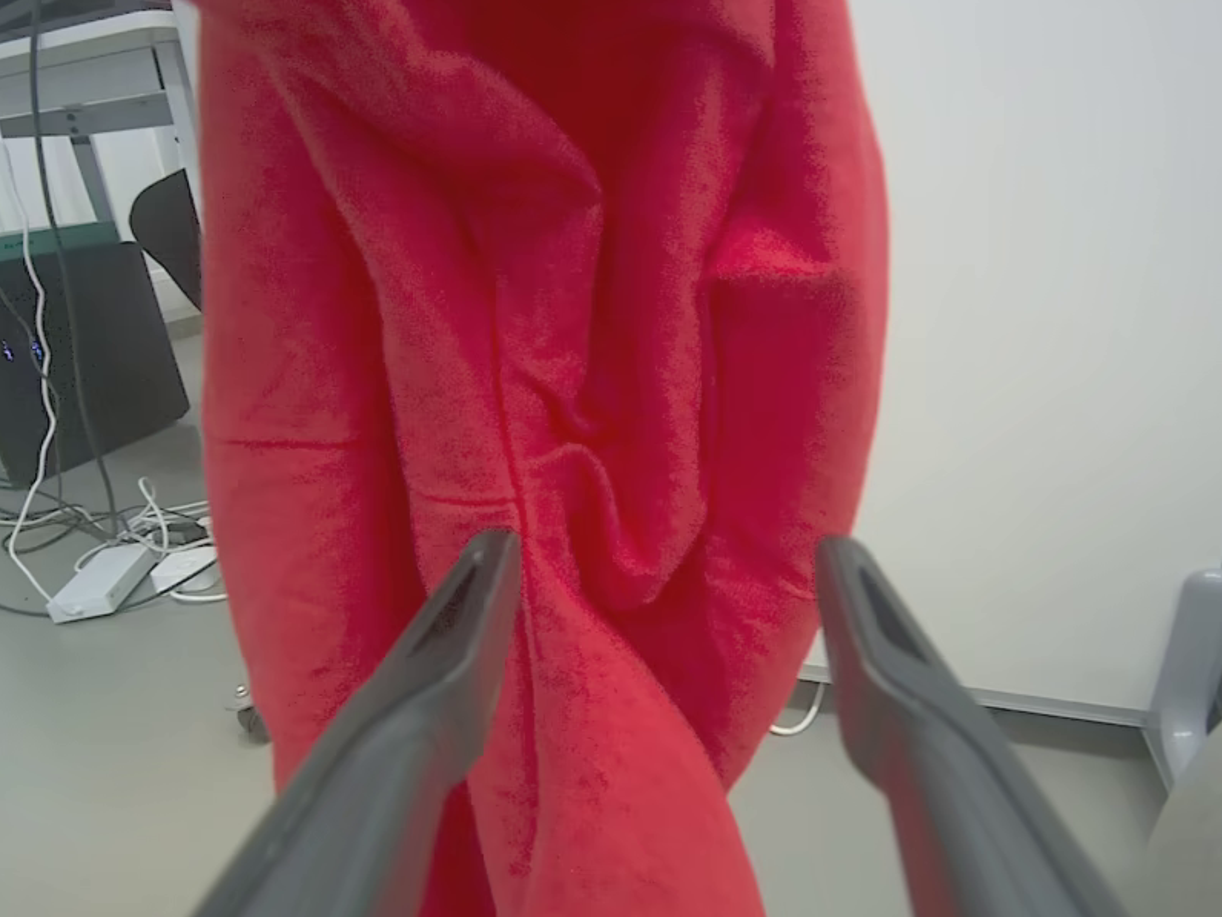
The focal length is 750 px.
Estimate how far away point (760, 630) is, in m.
0.151
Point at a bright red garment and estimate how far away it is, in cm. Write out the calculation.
Location: (553, 343)
Endpoints: (215, 522), (849, 522)
Size in the image = 849 − 215 = 634 px
Real size ≈ 11.7 cm
Depth = focal length × real size / size in the image = 750 × 11.7 / 634 = 13.8 cm
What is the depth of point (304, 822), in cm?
6.5
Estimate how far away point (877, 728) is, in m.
0.081
